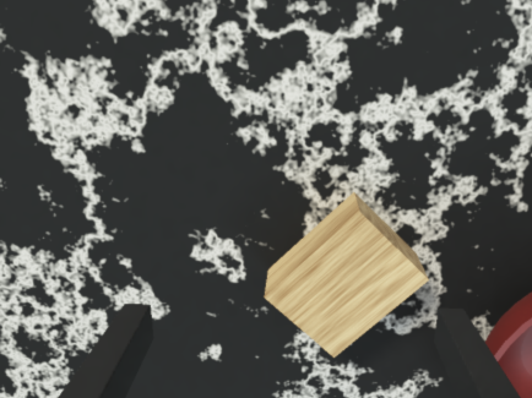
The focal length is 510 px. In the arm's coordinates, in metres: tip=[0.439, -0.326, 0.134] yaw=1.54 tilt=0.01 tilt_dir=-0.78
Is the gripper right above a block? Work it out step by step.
Block: at (343, 276)
Where the gripper would land: (299, 201)
Error right in the image ≈ 0.021 m
Error up in the image ≈ -0.024 m
Image right, in the arm's axes = (cos(yaw), sin(yaw)) = (cos(1.54), sin(1.54)) = (0.031, 1.000)
Image up, in the arm's axes = (-sin(yaw), cos(yaw)) = (-1.000, 0.031)
Move = error right · image right + error up · image up = 0.021 · (0.031, 1.000) + (-0.024) · (-1.000, 0.031) = (0.025, 0.020) m
New position = tip + move = (0.439, -0.326) + (0.025, 0.020) = (0.464, -0.306) m
Length of the move = √(0.025² + 0.020²) = 0.032 m
Lined up (within 0.02 m)? 0.032 ≥ 0.02, so no
